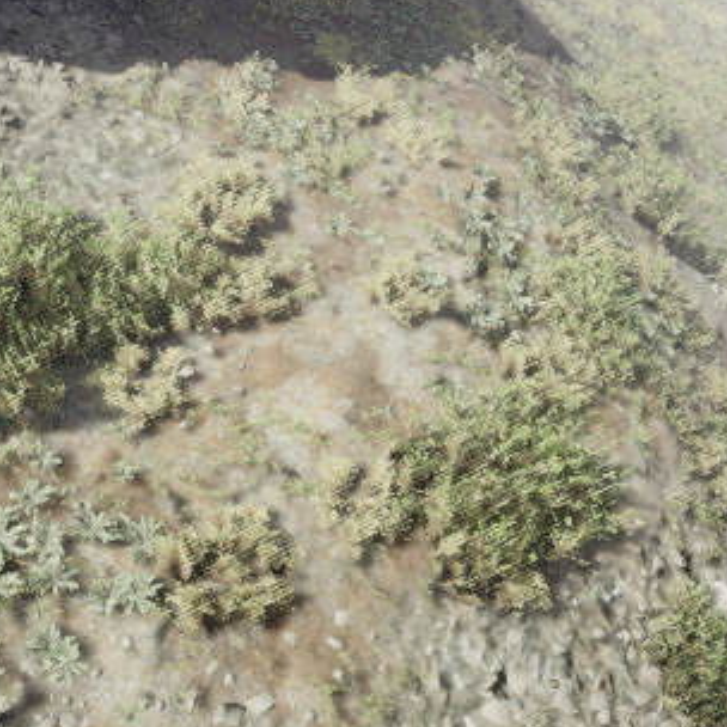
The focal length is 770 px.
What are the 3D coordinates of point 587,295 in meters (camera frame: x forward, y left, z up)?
(7.32, -2.05, 0.57)

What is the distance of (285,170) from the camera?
8.29 metres

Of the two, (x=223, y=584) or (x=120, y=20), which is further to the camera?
(x=120, y=20)

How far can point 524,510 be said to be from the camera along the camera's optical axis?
5.77 m

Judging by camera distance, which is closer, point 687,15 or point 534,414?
point 534,414

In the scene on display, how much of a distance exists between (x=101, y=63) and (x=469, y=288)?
16.1 ft

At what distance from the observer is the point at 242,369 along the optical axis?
6562 millimetres

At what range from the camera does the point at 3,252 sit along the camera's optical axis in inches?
244

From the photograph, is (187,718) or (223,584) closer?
(187,718)

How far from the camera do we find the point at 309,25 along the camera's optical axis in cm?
1037

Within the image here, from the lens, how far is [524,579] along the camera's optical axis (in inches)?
225

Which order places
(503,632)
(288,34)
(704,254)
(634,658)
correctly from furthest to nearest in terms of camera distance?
(704,254) → (288,34) → (634,658) → (503,632)

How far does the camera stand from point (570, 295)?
7.66m

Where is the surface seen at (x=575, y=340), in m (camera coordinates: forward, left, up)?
(7.43, -1.99, 0.16)

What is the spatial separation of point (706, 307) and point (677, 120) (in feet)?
16.2

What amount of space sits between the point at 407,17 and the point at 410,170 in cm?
309

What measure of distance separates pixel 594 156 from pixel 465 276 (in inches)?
166

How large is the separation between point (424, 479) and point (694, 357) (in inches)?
175

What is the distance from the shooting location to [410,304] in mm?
7276

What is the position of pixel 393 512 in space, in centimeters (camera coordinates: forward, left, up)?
(560, -22, -114)

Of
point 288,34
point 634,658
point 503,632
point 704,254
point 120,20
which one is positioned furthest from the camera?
point 704,254

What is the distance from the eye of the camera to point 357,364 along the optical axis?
265 inches

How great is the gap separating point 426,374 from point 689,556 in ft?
9.36
